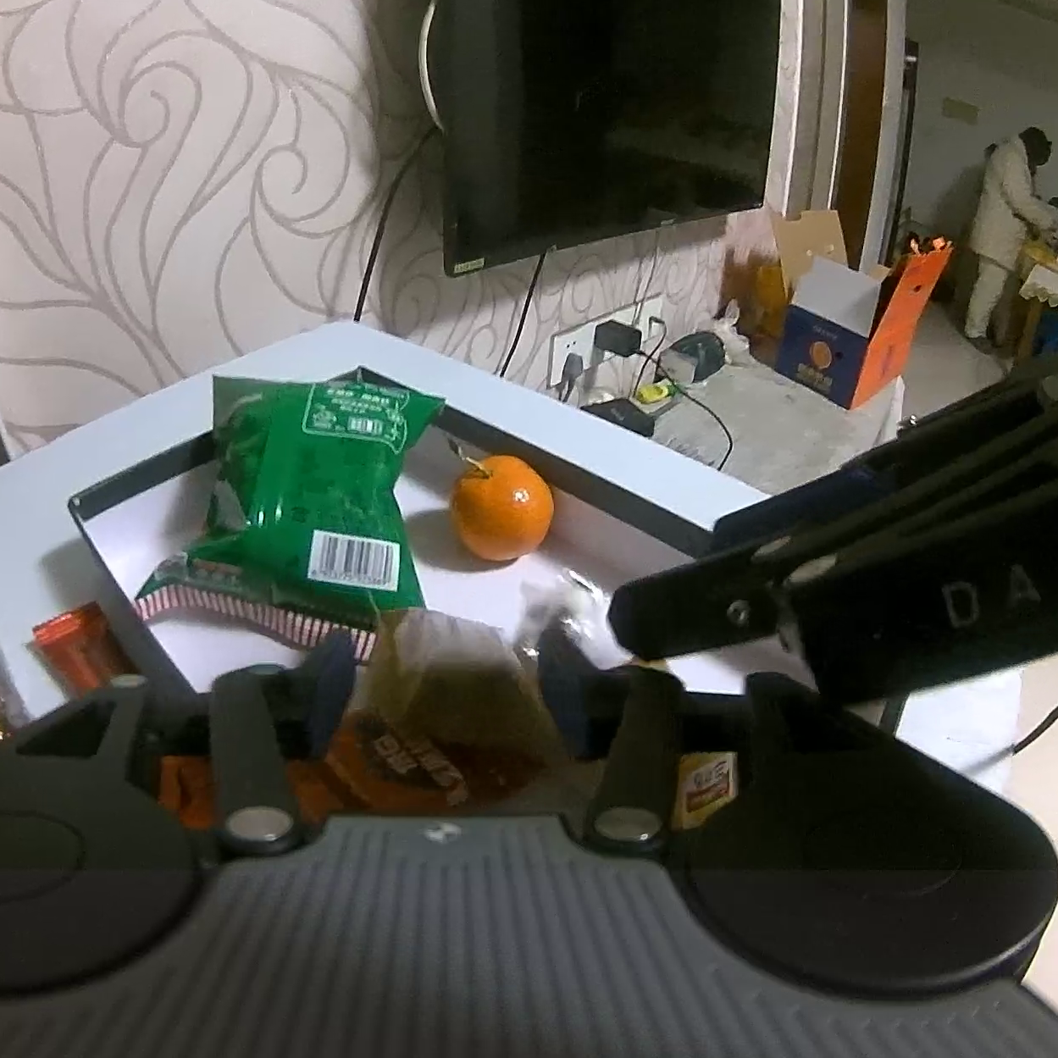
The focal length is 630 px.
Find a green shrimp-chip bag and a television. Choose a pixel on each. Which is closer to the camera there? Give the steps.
Green shrimp-chip bag: at (301, 547), depth ≈ 21.1 cm
Television: at (597, 104), depth ≈ 63.6 cm
Compare the depths: 21.1 < 63.6
Closer to the camera: green shrimp-chip bag
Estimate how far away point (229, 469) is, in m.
0.237
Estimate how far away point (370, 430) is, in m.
0.235
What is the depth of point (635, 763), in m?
0.072
